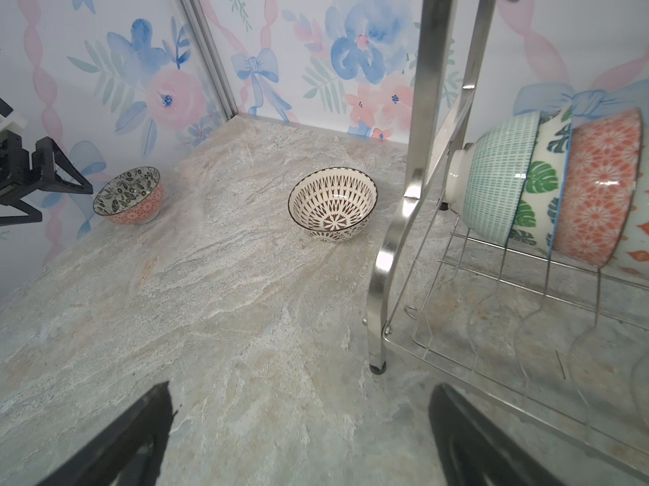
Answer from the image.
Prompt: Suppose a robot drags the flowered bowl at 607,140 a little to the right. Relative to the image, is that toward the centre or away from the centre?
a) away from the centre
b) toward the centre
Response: a

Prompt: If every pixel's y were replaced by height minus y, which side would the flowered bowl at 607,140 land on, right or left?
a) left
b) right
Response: b

